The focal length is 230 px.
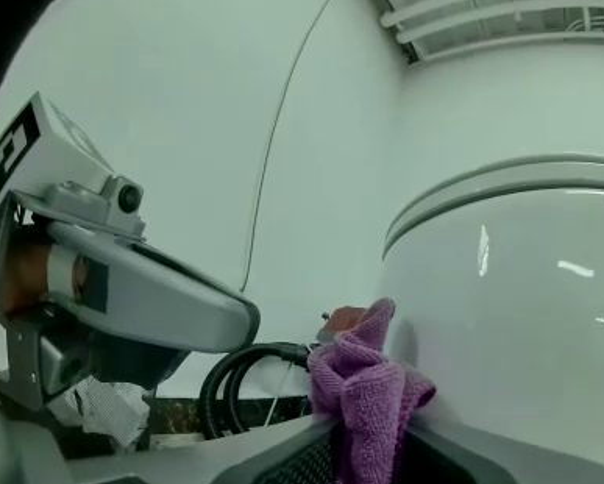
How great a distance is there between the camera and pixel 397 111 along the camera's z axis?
1.532 metres

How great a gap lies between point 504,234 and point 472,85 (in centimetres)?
178.9

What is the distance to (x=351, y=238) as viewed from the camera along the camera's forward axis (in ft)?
3.495

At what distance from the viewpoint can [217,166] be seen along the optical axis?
2.363ft

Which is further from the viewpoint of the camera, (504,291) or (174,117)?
(174,117)

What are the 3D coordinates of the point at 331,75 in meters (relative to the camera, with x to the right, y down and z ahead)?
(0.105, -0.837, 1.107)

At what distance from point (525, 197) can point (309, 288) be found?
828 mm

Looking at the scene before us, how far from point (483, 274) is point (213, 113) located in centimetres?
83.7

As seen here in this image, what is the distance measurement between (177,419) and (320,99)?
49.62 inches

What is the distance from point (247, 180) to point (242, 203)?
79 millimetres

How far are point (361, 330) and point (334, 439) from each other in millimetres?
53

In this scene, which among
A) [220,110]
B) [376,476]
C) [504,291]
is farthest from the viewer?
[220,110]

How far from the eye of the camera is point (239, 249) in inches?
28.84

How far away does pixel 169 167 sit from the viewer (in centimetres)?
63.1

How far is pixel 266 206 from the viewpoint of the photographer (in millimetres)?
812

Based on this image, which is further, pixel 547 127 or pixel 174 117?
pixel 547 127

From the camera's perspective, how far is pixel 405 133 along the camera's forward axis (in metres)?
1.390

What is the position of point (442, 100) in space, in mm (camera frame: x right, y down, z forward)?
(841, -976, 1299)

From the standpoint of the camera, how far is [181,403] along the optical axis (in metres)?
0.486

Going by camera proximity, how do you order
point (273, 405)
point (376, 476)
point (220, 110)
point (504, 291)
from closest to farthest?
point (376, 476) < point (504, 291) < point (273, 405) < point (220, 110)

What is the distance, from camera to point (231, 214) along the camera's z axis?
0.732 m

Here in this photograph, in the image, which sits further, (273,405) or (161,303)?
(273,405)

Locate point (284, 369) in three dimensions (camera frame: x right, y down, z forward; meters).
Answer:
(-0.072, 0.409, 0.709)
